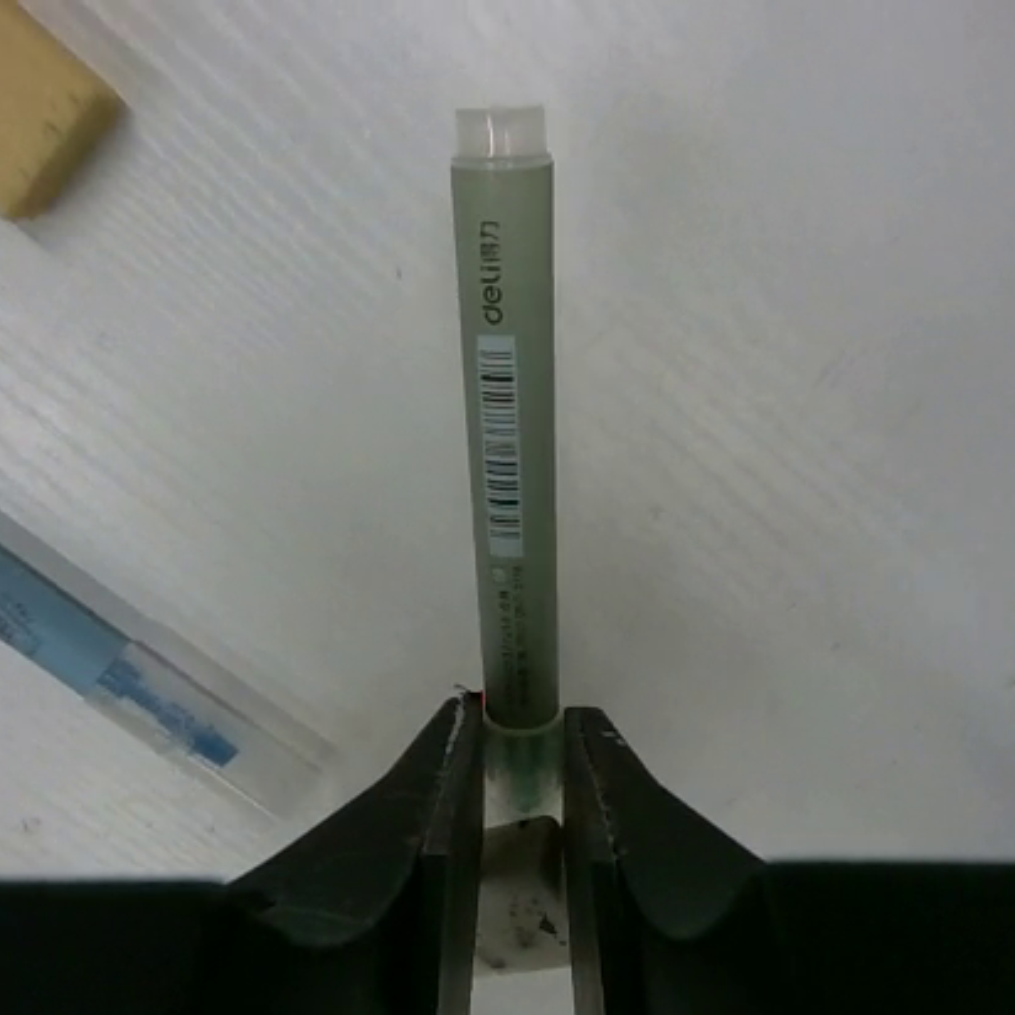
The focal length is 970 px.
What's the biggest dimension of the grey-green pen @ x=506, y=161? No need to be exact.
87 mm.
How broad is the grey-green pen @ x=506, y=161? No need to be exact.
10 mm.
